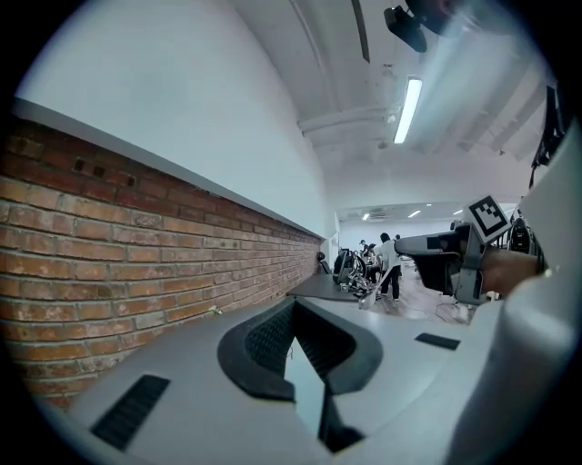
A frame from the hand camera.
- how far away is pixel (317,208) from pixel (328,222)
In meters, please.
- approximately 0.89 metres
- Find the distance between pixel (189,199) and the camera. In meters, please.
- approximately 0.50 metres
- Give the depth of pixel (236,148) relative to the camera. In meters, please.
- approximately 0.57 metres
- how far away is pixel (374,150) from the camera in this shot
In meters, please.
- approximately 2.34 metres
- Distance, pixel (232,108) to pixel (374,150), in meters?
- approximately 2.92 metres
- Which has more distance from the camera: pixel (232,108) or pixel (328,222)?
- pixel (328,222)
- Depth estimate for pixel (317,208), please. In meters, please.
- approximately 2.20 metres
